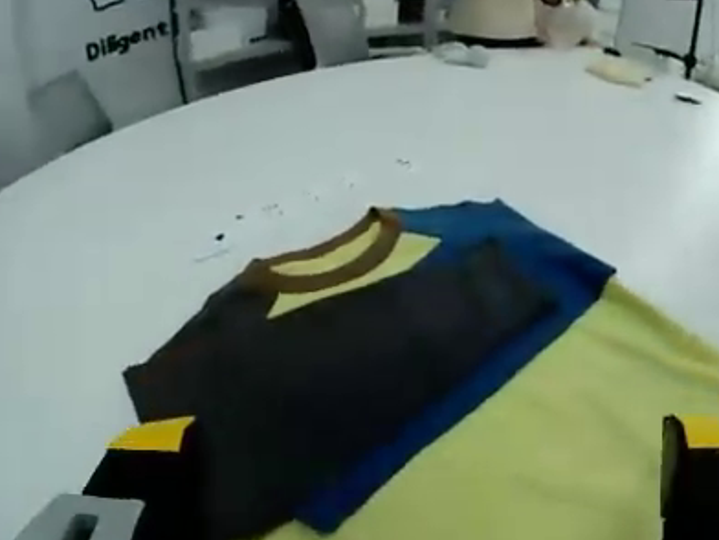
Input: Find the depth of the point at (142, 416). Give it in cm. Answer in a sentence.
Output: It's about 21.2 cm away.
Input: Who's closer to the camera, the point at (239, 221) or the point at (496, 237)? Answer in a sentence.
Output: The point at (496, 237) sits closer.
Input: Along the viewing direction, how far away is the point at (402, 8)? Give it in cm. Answer in a sentence.
Output: The point at (402, 8) sits about 229.0 cm away.
Input: Can you estimate how far the point at (325, 201) is from the point at (402, 8)? Give it in cm. Answer in a sentence.
Output: The distance is about 260.0 cm.
Input: How far from the camera would you say the point at (162, 186) is? Give it in cm. Tell me briefly.
Output: Close to 46.5 cm.
Input: Depth reading at the point at (325, 201)? Give it in cm. Tell me briefly.
Output: About 39.7 cm.
